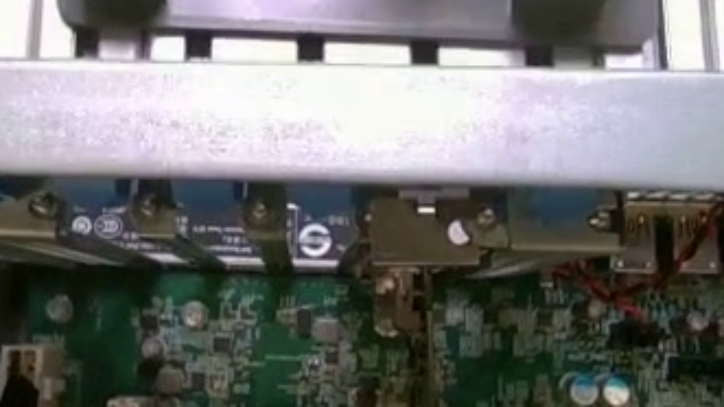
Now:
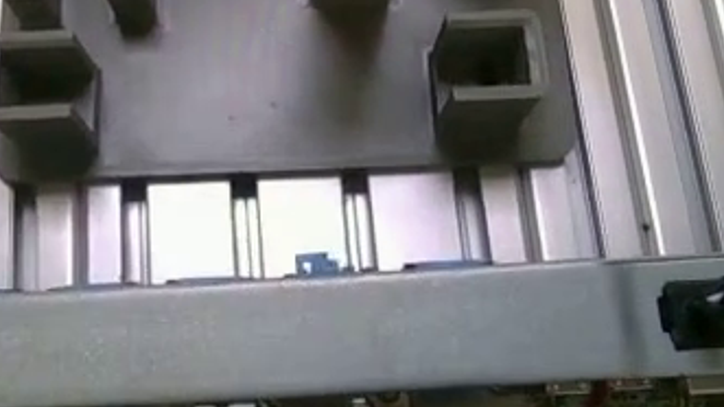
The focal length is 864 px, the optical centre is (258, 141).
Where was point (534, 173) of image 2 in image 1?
[609, 58]
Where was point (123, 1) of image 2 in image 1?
out of view
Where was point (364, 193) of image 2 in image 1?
[433, 64]
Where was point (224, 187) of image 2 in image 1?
[291, 47]
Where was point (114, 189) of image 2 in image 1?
[179, 41]
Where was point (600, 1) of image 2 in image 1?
out of view
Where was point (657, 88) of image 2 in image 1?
out of view
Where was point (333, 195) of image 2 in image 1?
[402, 64]
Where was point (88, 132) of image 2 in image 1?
out of view
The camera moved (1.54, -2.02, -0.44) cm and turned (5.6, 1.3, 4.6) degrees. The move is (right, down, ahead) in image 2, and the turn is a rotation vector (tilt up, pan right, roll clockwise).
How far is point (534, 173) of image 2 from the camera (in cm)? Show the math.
In image 1: (609, 58)
Lens distortion: small
Corrected for the turn = (609, 58) rotated by (-5.6, -1.3, -4.6) degrees = (580, 116)
Shift in y = 116 − 173 = -57 px
Pixels from centre = 116 − 141 = -25 px
Depth = (focal length × move down − pixels from centre × move ahead) ÷ shift = (864 × (-2.02) − (-25) × (-0.44)) ÷ (-57) = (-1745.28 − 11) ÷ (-57) = -1756.28 ÷ (-57) = 30.8 cm
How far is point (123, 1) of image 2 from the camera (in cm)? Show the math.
In image 1: out of view, so can't triangulate
Depth by eye ≈ 30.7 cm
